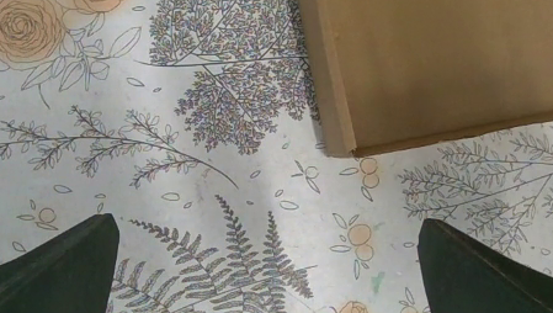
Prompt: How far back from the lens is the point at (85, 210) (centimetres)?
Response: Roughly 25.5 cm.

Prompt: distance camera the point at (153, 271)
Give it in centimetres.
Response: It's 25.9 cm away.

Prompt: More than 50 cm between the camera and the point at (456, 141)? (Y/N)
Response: N

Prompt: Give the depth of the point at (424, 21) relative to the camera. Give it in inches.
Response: Its depth is about 11.5 in.

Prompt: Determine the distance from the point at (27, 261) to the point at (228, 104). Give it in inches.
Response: It comes to 6.8 in.

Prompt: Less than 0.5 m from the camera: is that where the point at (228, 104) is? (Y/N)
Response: Y

